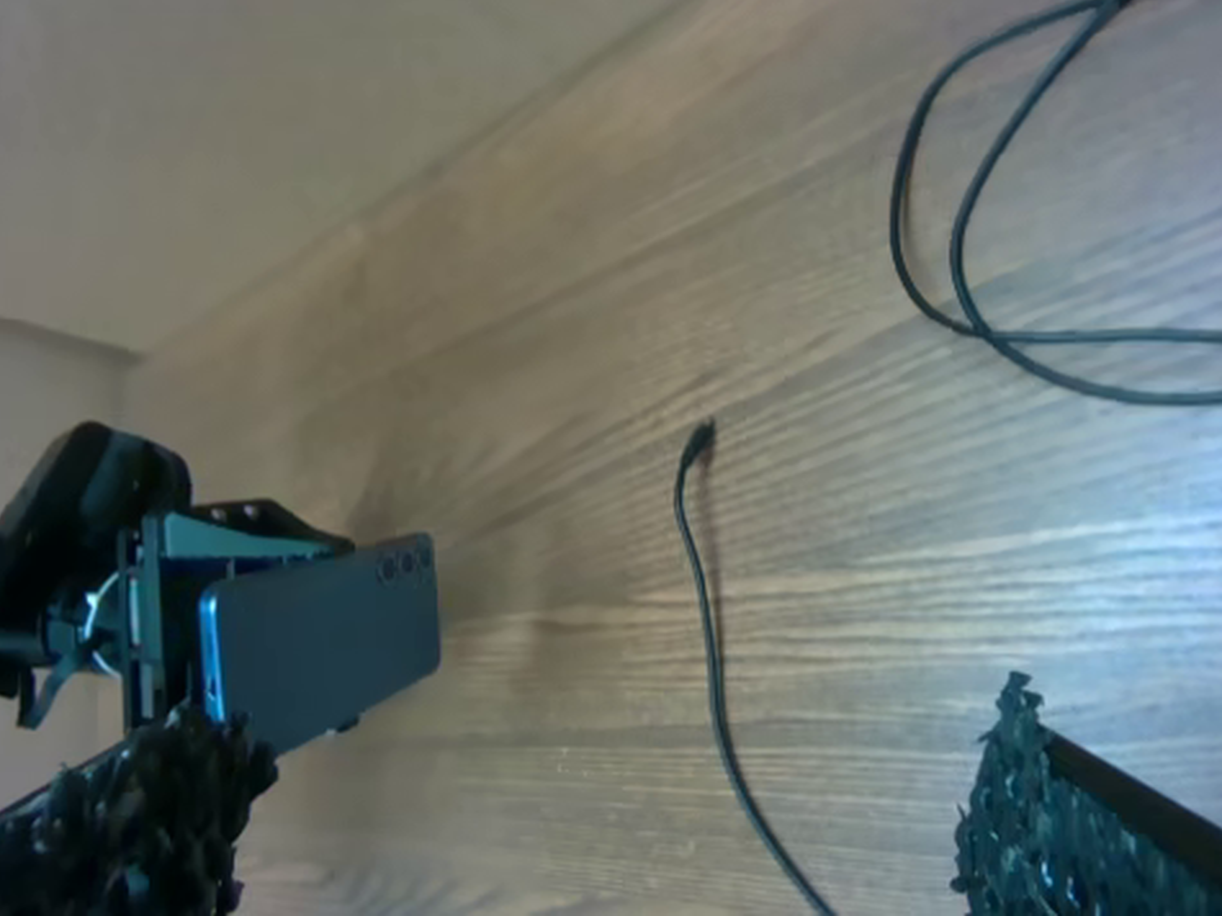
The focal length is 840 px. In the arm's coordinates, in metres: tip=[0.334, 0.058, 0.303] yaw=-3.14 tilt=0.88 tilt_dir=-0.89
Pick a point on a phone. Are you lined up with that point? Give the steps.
Phone: pixel (315, 634)
Where the gripper would land, going straight down: (1083, 667)
Offset right in the picture ≈ -0.266 m
Offset up in the picture ≈ 0.011 m
Picture right, in the arm's axes = (cos(yaw), sin(yaw)) = (cos(-3.14), sin(-3.14)) = (-1.000, -0.002)
Picture up, in the arm's axes = (-sin(yaw), cos(yaw)) = (0.002, -1.000)
Move = offset right × picture right + offset up × picture up = -0.266 × (-1.000, -0.002) + 0.011 × (0.002, -1.000) = (0.266, -0.010) m
Goal = tip + move = (0.334, 0.058) + (0.266, -0.010) = (0.600, 0.048) m
Distance to move = √(0.266² + (-0.010)²) = 0.266 m
Lined up (within 0.02 m)? 0.266 ≥ 0.02, so no
